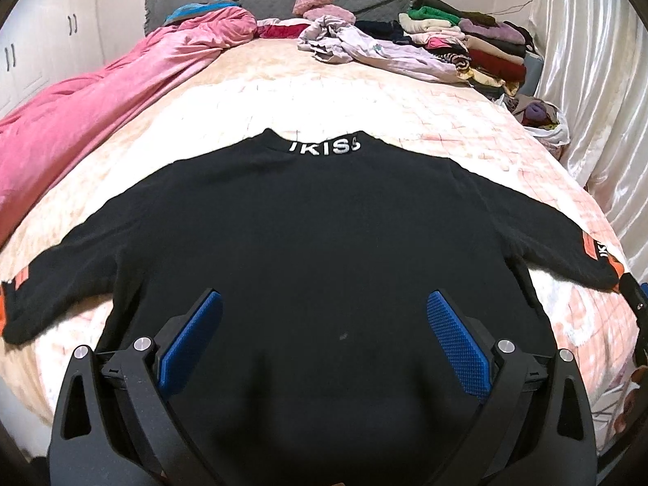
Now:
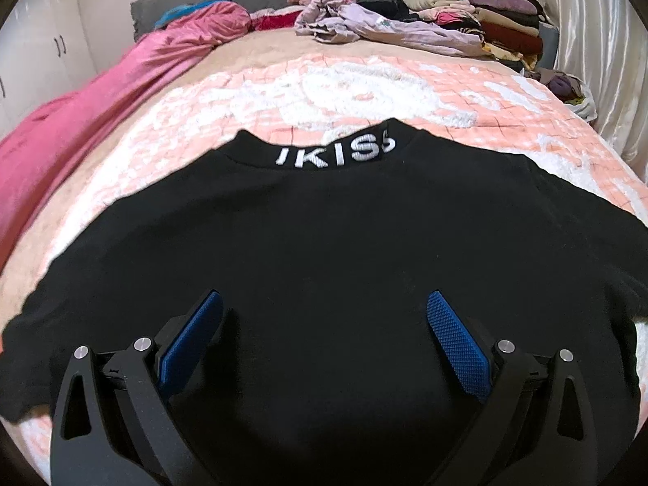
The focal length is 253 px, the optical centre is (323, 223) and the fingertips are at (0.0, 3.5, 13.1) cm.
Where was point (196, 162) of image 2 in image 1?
[235, 144]
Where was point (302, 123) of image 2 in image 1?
[303, 128]
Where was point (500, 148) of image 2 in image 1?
[434, 154]
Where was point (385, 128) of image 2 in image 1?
[354, 136]
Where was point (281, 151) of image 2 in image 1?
[292, 144]
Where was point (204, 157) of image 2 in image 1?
[240, 142]
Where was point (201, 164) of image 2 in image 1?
[235, 147]
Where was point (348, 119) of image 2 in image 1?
[334, 129]
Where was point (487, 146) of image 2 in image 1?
[425, 152]
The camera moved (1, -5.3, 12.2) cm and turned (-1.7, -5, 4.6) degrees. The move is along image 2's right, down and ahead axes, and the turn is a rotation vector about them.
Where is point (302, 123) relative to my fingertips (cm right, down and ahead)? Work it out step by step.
Match in image 1: (303, 128)
Lens distortion: too large to triangulate
Estimated depth ~ 24.4 cm
Right of the camera ~ -2.2 cm
Down from the camera ~ -10.3 cm
Offset = (right, down, depth) - fingertips = (-2.2, -10.3, 24.4) - (0.0, 3.5, 13.1) = (-2.2, -13.8, 11.3) cm
Between the fingers? no
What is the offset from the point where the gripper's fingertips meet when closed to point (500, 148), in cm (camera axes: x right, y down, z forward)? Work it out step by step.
Match in image 1: (434, 154)
Lens distortion: too large to triangulate
Estimated depth ~ 20.2 cm
Right of the camera ~ 17.9 cm
Down from the camera ~ -7.6 cm
Offset = (right, down, depth) - fingertips = (17.9, -7.6, 20.2) - (0.0, 3.5, 13.1) = (17.9, -11.1, 7.1) cm
Between the fingers? no
